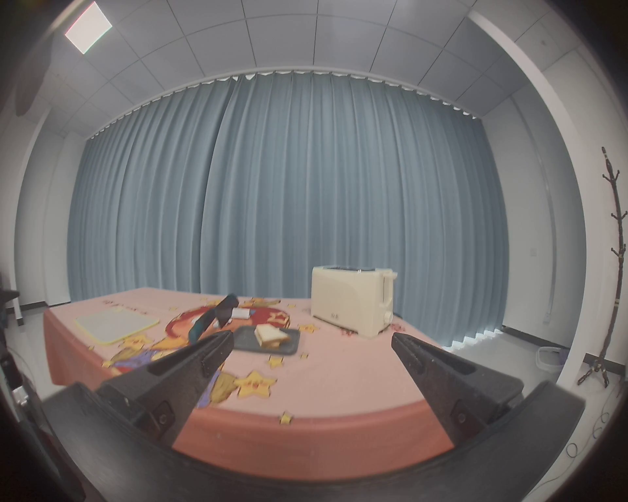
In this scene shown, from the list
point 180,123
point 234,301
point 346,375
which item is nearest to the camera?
point 346,375

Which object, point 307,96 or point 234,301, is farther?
point 307,96

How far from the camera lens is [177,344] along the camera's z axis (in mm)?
281

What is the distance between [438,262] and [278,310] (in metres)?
1.383

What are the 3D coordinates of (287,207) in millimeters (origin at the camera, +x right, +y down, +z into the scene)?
(-193, -323, 1217)

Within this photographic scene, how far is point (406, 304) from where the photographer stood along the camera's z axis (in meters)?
1.246

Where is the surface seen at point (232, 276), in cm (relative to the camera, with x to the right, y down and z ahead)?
(-60.7, 18.9, 119.3)

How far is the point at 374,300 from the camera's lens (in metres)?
0.377

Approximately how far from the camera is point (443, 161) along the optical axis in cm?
125.6

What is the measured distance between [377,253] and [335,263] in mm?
327

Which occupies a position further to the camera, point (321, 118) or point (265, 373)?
point (321, 118)

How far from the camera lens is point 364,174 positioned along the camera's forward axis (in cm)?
123.1

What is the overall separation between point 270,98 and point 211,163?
84.1cm

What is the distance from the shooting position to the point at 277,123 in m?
1.222

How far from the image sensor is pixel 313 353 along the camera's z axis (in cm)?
31.5

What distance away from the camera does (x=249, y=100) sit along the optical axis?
1.194 meters

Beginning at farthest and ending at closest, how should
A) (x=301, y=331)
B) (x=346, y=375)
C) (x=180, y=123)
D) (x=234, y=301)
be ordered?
(x=180, y=123) > (x=234, y=301) > (x=301, y=331) > (x=346, y=375)

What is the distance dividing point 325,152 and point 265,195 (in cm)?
58.4

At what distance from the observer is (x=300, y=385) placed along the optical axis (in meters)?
0.221

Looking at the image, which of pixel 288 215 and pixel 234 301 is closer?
pixel 234 301

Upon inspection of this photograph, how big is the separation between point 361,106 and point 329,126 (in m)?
0.420

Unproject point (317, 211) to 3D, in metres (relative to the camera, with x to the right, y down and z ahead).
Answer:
(0.027, -0.290, 1.220)

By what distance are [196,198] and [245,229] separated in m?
0.507
